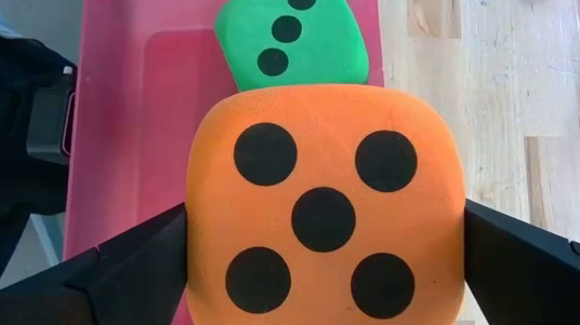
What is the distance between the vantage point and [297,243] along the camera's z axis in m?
0.096

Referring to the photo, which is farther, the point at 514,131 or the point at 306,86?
the point at 514,131

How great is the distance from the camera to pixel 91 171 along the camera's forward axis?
220mm

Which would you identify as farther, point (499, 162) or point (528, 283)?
point (499, 162)

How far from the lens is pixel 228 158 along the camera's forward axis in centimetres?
9.8

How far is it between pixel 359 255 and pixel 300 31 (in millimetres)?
142

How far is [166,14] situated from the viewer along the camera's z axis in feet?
0.908

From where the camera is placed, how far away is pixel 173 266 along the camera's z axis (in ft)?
0.293

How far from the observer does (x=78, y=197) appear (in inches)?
8.13

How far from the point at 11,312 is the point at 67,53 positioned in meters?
1.371

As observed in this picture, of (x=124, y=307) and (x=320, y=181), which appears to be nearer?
(x=124, y=307)

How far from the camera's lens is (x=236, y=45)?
0.647ft

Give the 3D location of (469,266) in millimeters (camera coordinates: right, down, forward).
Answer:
(49, 28, 95)

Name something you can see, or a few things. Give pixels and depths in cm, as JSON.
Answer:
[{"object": "orange die", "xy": [321, 251], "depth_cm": 9.6}]

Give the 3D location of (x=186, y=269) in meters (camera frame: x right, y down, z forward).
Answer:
(-0.028, 0.030, 0.098)

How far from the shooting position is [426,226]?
0.312ft

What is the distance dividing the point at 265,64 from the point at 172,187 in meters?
0.127

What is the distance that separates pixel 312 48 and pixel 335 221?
0.127 meters
